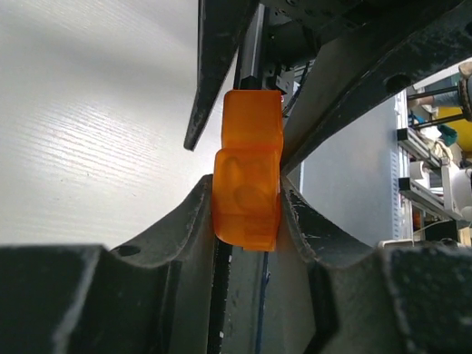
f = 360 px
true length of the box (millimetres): 63
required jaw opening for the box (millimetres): 23
